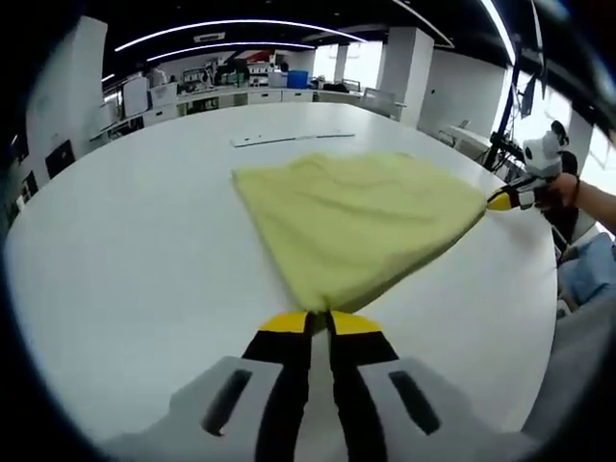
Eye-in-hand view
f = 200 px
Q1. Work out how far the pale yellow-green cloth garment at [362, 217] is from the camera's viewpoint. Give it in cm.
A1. From the viewpoint of this photo, the pale yellow-green cloth garment at [362, 217] is 20.0 centimeters away.

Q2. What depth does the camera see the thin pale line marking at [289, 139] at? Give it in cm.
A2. Measured from the camera, the thin pale line marking at [289, 139] is 41.0 centimeters away.

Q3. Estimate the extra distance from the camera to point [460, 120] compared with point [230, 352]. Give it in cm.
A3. The range offset of point [460, 120] beyond point [230, 352] is 307.7 centimeters.

